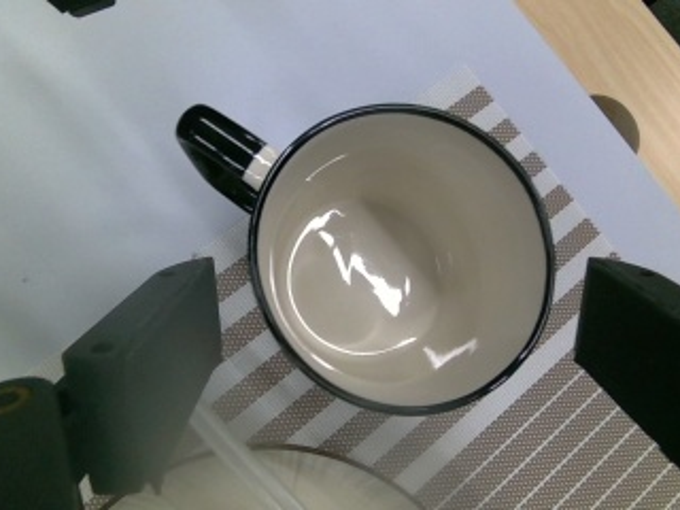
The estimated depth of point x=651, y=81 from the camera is 28 cm.
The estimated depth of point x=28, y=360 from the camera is 21 cm.
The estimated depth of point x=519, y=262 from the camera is 15 cm.
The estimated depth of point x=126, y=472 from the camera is 7 cm.
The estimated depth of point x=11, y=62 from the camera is 22 cm.
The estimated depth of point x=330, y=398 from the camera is 21 cm.
